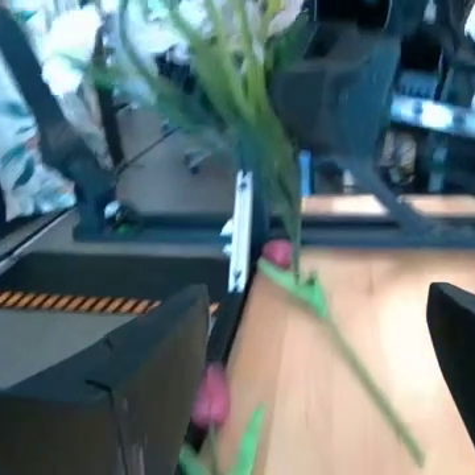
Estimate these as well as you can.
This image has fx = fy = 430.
Along the gripper's pointing direction, the stem seen at 381,401 lies ahead of the fingertips by 18 cm.
The end effector points straight at the stem seen at 381,401 after shifting 8 cm to the right and 20 cm down.
To be in line with the dark red-pink tulip seen at 211,409, the fingertips should slide 6 cm to the left.
The gripper's vertical error to the dark red-pink tulip seen at 211,409, expressed in its own frame, is 19 cm down.
